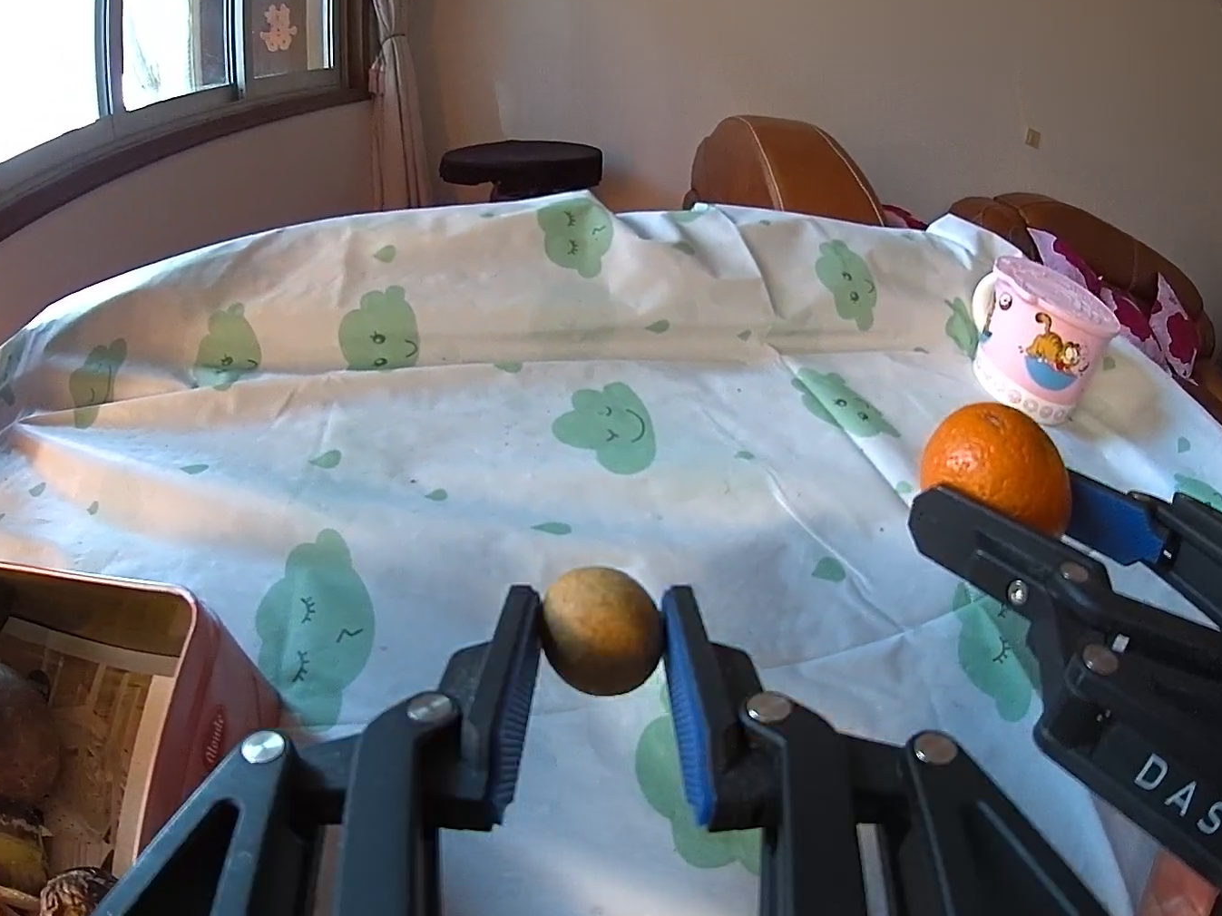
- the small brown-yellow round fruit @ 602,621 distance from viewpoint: 0.104 m
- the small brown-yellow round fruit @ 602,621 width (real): 0.023 m
